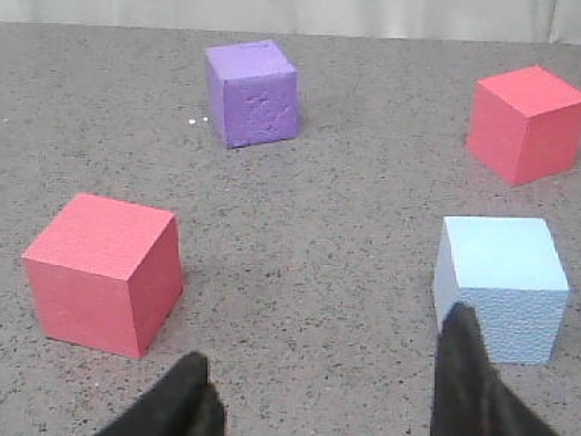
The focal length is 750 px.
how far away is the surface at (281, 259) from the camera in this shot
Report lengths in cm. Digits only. 49.3
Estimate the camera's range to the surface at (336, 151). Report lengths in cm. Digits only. 60.0
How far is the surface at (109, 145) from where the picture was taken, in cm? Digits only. 60.7
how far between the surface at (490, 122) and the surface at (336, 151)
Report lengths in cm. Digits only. 12.2
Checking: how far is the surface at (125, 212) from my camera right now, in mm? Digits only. 434
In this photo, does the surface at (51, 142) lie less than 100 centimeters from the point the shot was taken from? Yes.
